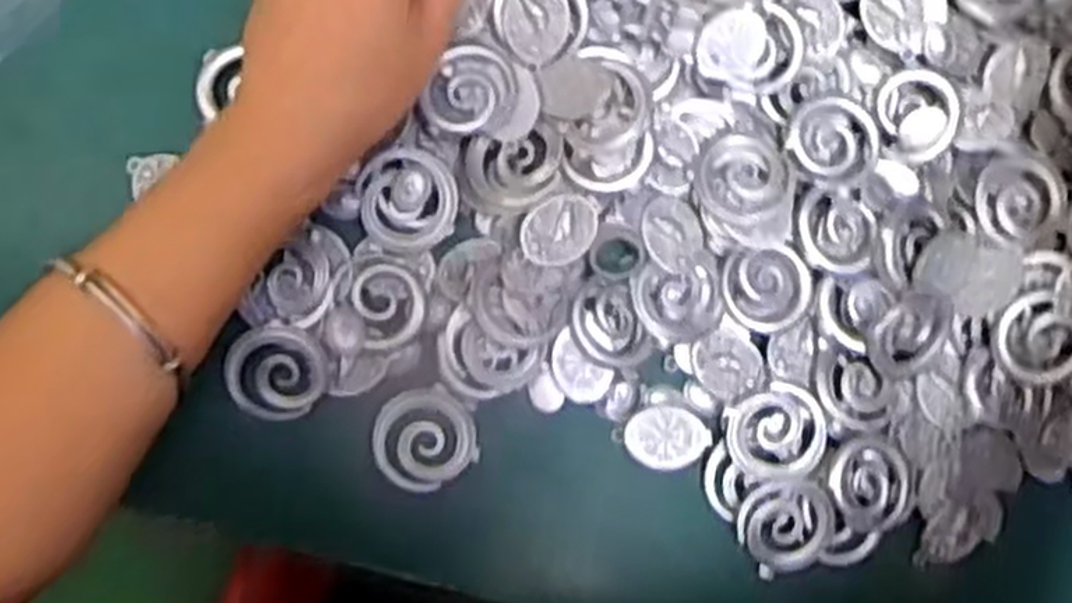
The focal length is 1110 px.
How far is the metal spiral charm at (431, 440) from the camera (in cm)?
44.0
